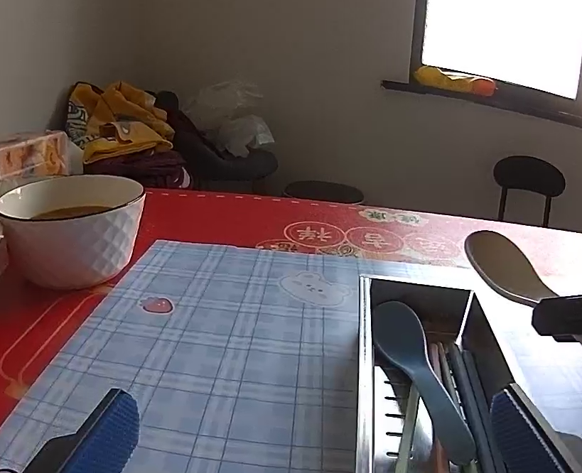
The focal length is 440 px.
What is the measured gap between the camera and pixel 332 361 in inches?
11.24

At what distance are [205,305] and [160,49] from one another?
1.152m

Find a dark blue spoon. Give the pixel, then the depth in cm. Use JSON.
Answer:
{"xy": [422, 361], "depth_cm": 25.9}

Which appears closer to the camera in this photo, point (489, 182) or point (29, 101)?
point (29, 101)

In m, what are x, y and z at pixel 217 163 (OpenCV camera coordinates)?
(-0.177, -0.175, 1.030)

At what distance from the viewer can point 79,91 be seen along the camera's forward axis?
2.905 feet

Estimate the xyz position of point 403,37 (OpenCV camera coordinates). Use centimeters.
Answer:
(33.2, -60.9, 120.2)

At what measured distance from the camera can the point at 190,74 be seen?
1.264 meters

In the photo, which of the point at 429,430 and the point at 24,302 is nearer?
the point at 429,430

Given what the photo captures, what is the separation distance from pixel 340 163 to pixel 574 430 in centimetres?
116.1

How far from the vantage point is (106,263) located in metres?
0.352

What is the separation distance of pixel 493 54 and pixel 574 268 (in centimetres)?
112.6

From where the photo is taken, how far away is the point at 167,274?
1.286ft

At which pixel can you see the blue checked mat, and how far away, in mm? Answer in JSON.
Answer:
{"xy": [209, 432], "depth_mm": 217}

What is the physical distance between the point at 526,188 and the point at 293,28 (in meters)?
0.870

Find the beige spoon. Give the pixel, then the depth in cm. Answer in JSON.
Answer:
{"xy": [500, 261], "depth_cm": 23.8}

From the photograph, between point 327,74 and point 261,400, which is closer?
point 261,400

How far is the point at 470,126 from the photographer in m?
1.264

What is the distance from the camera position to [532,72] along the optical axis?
1.318 meters

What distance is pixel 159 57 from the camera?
124.8 centimetres
